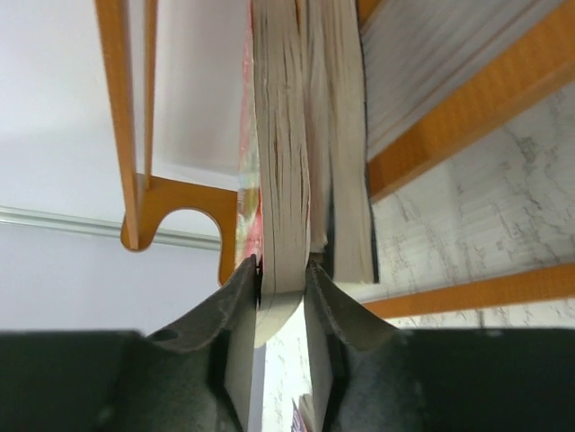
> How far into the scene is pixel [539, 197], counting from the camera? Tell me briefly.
The camera sees pixel [539, 197] at a depth of 10.1 inches.
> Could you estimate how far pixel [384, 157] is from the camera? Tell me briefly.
The scene depth at pixel [384, 157] is 6.9 inches.
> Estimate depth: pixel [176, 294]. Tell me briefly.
Judging by eye, pixel [176, 294] is 32.0 inches from the camera.
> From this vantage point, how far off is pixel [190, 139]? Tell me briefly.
The distance between the lens and pixel [190, 139] is 17.8 inches.
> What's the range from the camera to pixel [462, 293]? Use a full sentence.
The estimated depth of pixel [462, 293] from the camera is 11.2 inches.
